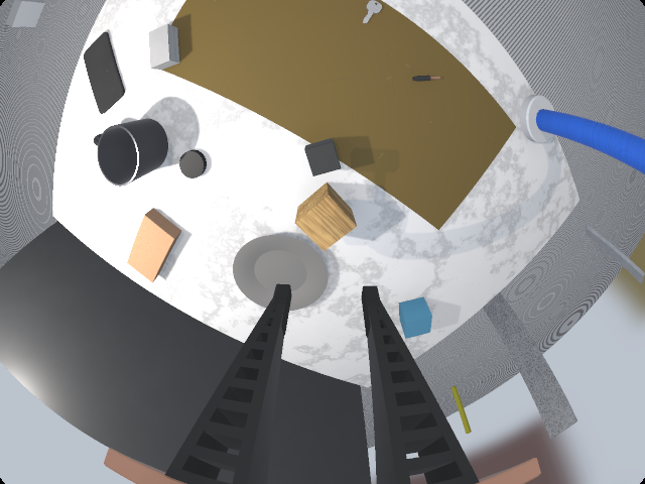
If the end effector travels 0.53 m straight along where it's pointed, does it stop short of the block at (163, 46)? Nope
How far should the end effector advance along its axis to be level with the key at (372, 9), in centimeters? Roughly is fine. 28 cm
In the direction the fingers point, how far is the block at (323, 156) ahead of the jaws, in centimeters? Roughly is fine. 24 cm
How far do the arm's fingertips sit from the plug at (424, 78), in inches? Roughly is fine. 13 in
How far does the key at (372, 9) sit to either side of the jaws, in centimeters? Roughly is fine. 6 cm right
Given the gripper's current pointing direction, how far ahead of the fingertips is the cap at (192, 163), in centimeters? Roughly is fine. 26 cm
